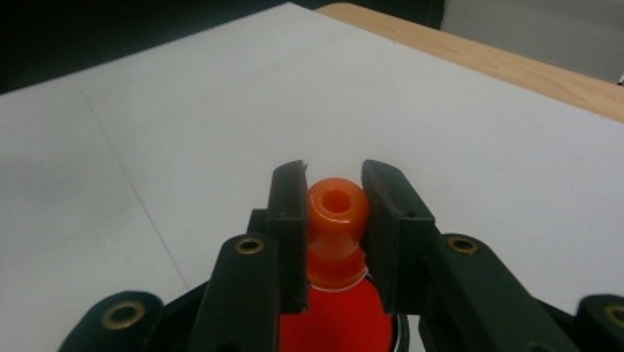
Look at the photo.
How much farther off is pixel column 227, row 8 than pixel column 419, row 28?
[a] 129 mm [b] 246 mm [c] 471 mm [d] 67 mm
a

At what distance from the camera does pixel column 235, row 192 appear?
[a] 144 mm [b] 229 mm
b

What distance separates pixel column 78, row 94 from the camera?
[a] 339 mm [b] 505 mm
a

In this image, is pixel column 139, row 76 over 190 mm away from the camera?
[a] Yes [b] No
a

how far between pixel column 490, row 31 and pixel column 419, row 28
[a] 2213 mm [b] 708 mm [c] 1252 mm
c

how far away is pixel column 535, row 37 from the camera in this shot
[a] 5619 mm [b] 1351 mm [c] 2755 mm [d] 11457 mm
b

